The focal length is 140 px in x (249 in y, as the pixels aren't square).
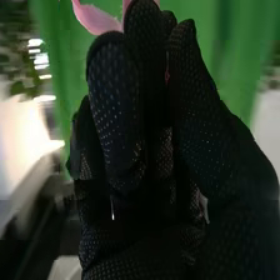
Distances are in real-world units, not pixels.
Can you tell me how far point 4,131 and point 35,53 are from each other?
947mm

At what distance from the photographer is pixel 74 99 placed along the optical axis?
3.907 feet

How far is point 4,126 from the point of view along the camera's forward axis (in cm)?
246.4

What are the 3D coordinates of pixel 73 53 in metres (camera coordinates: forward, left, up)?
(1.115, 0.542, 0.384)

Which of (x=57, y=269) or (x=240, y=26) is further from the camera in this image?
(x=57, y=269)

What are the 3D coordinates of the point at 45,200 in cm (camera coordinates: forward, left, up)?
(328.0, 224.2, -81.2)

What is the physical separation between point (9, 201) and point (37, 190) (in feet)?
2.024

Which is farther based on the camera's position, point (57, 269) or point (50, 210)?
point (50, 210)

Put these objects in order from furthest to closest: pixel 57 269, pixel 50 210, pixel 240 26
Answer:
pixel 50 210, pixel 57 269, pixel 240 26

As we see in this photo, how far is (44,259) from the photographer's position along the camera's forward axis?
237.9 centimetres

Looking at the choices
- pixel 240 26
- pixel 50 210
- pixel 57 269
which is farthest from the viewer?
pixel 50 210

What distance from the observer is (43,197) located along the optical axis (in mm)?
3295

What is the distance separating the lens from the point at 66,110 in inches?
47.63

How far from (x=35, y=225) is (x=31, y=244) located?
58.3 centimetres

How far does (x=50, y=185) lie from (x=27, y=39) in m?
1.950

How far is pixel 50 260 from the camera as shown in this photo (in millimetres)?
2379

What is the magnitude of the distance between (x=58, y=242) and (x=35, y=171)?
1.235 meters

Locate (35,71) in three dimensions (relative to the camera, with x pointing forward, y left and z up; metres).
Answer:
(2.602, 1.966, 0.703)

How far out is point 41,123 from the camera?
3.258 m

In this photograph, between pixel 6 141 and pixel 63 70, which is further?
pixel 6 141

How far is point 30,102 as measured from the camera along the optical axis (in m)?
2.982

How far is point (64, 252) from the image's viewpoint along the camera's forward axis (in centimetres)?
248.8

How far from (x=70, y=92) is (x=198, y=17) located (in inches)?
42.61
